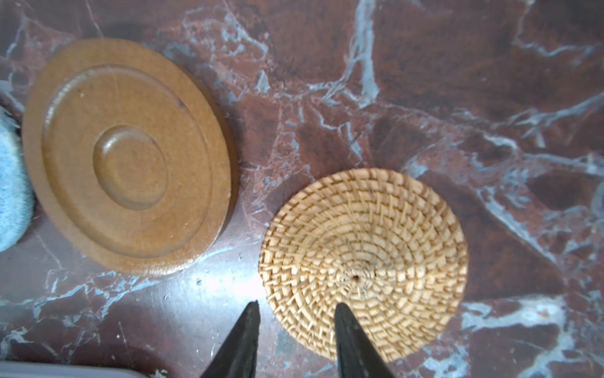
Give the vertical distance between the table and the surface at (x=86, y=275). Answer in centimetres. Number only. 0
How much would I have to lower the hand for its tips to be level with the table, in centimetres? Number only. 3
